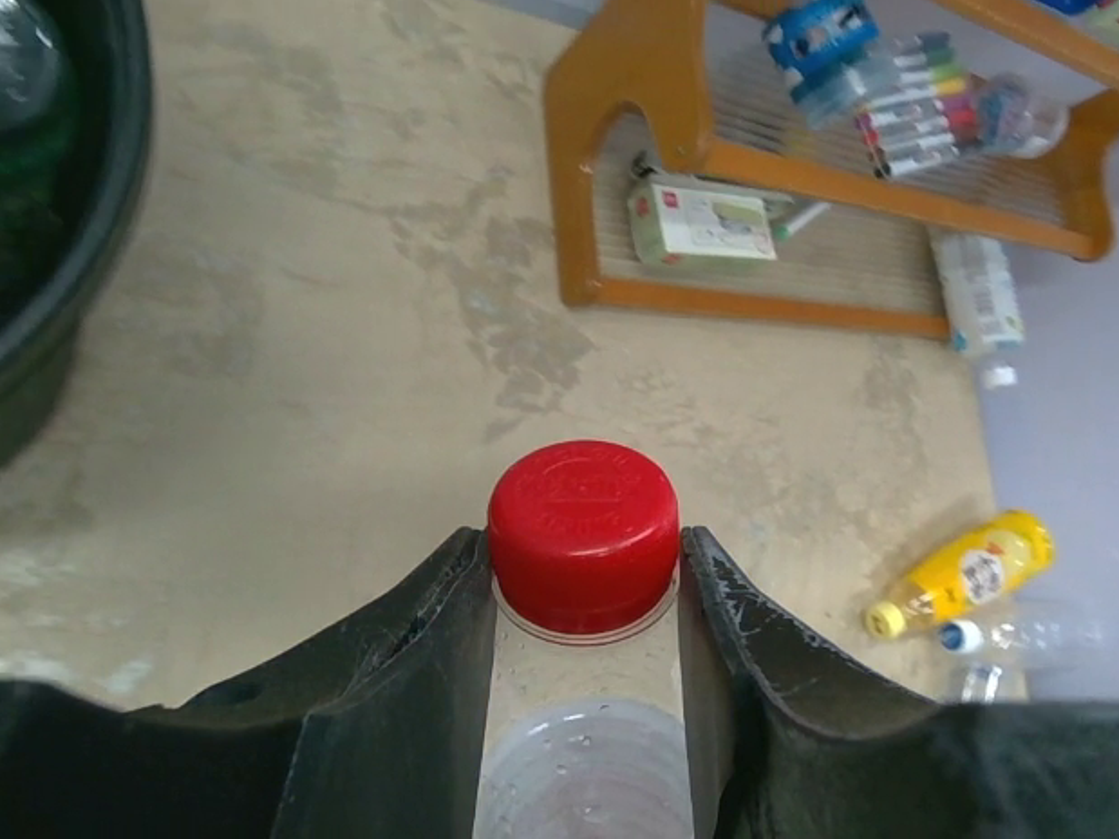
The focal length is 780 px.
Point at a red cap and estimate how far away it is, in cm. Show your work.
Position in the image: (583, 530)
Edge pixels: (583, 440), (583, 642)
Size in the image = 642 − 440 = 202 px
Physical size ≈ 3.3 cm
Distance = focal length × physical size / size in the image = 780 × 3.3 / 202 = 12.7 cm
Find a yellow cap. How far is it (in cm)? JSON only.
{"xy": [886, 621], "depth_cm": 65.8}
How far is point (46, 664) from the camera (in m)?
0.375
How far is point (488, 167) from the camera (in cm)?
56.2
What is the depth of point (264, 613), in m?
0.431
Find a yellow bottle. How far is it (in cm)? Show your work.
Position in the image: (998, 554)
Edge pixels: (941, 548), (973, 609)
Size in the image = √((973 − 941)² + (609 − 548)²) = 69 px
Physical size ≈ 5.8 cm
Distance = focal length × physical size / size in the image = 780 × 5.8 / 69 = 65.6 cm
